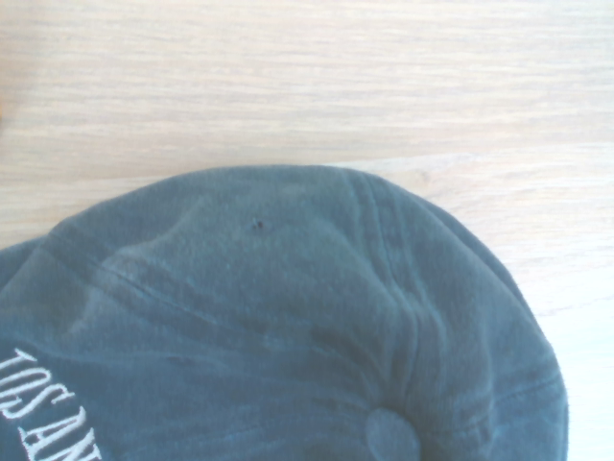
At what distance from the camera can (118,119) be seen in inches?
9.34

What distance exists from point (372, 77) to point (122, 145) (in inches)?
4.35

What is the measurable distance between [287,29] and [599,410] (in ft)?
0.701

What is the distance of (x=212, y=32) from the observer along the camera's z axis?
0.810 ft

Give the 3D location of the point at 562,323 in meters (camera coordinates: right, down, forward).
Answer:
(0.112, 0.040, 0.257)

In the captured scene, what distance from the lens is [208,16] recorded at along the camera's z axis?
24.7 centimetres

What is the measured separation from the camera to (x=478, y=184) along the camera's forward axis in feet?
0.848

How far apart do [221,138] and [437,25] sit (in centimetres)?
11.1

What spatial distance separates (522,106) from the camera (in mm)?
266

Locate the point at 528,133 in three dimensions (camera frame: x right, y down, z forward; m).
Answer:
(0.100, -0.044, 0.265)

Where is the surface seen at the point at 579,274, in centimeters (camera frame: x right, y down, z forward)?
(12.2, 1.9, 26.1)

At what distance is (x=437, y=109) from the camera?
259mm

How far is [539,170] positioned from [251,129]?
130 millimetres

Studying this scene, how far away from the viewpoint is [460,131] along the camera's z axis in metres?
0.260

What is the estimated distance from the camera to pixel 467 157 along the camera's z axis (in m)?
0.259

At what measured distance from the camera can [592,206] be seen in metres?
0.265

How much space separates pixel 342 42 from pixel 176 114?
3.10 inches

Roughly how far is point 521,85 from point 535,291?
3.66 inches
